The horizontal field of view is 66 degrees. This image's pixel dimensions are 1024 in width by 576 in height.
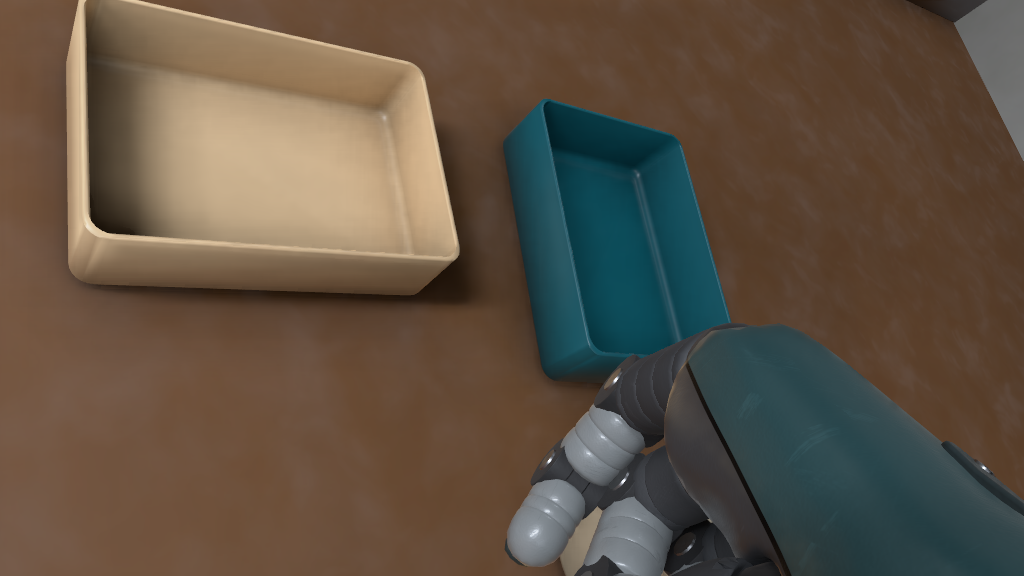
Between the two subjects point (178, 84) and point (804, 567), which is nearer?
point (804, 567)

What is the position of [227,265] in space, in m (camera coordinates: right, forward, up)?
(-0.132, 0.368, 0.010)

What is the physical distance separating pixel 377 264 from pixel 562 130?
0.207m

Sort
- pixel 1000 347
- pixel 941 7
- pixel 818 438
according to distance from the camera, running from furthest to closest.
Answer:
pixel 941 7 > pixel 1000 347 > pixel 818 438

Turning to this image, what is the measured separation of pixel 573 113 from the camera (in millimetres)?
535

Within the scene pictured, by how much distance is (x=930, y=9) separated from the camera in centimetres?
118.2

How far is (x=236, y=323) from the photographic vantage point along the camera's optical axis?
15.41 inches

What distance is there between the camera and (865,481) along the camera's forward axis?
0.091 meters

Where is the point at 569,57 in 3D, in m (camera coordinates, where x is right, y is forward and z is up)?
(0.046, 0.637, 0.186)

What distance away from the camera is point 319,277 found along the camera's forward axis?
0.401m

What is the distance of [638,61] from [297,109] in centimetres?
34.1

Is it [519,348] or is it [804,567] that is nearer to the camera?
[804,567]

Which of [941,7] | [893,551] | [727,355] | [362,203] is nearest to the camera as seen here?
[893,551]

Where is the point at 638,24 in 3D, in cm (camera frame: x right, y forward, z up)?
(11.4, 71.6, 23.8)

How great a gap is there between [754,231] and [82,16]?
1.710ft

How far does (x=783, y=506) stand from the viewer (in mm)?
96

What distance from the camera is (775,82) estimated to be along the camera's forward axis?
817 millimetres

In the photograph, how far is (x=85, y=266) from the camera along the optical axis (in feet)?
1.127

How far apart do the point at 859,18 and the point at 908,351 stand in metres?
0.500

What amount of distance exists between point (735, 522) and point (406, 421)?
0.330 m

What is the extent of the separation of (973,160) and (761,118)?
0.448 m

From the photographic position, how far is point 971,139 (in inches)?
41.81

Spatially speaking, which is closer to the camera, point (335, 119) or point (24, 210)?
point (24, 210)
